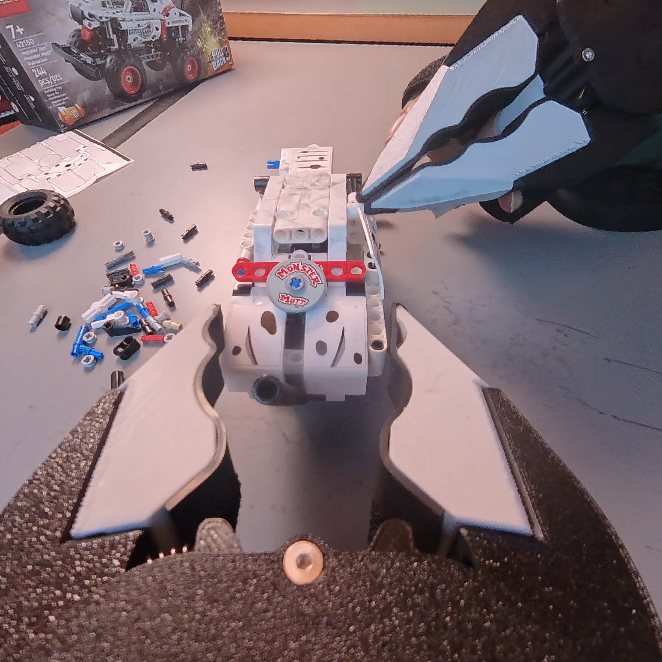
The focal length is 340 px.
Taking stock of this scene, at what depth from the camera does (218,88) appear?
0.48 m

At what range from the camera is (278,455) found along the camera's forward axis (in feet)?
0.58

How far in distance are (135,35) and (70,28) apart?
7.0cm

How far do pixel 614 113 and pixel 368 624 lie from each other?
0.22 metres

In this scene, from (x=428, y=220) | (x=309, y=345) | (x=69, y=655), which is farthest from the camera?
(x=428, y=220)

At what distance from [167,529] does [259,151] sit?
1.282ft

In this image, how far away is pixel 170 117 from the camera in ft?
1.43

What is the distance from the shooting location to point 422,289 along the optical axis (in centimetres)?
24.6

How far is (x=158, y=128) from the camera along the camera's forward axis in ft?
1.37

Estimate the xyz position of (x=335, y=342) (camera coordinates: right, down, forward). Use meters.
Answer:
(0.002, 0.005, 0.132)

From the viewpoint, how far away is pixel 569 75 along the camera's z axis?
168mm

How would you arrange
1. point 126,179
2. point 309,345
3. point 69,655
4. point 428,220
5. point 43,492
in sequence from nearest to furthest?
point 69,655 < point 43,492 < point 309,345 < point 428,220 < point 126,179

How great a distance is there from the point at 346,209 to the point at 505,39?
10.0 cm

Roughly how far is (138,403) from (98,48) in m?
0.52

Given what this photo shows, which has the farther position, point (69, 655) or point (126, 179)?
point (126, 179)

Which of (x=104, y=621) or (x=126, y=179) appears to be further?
(x=126, y=179)

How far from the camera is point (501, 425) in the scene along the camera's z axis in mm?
83

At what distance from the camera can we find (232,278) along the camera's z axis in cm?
25.8

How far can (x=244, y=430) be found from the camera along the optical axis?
0.606 ft

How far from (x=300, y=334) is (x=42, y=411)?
0.569 feet

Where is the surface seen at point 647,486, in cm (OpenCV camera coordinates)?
(14.6, 7.3, 16.5)

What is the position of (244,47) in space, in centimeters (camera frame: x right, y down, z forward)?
(-14.5, -47.0, 58.8)

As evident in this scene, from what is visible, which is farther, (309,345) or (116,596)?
(309,345)
